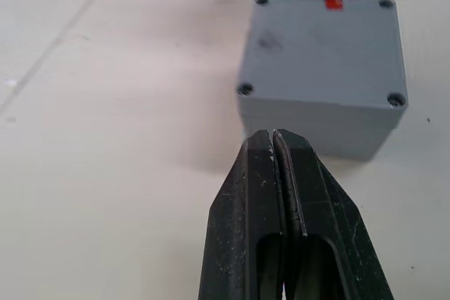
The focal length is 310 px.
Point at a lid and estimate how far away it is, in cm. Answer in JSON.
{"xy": [324, 51], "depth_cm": 14.0}
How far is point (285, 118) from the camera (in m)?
0.142
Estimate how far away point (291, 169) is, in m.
0.071
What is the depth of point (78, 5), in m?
0.269
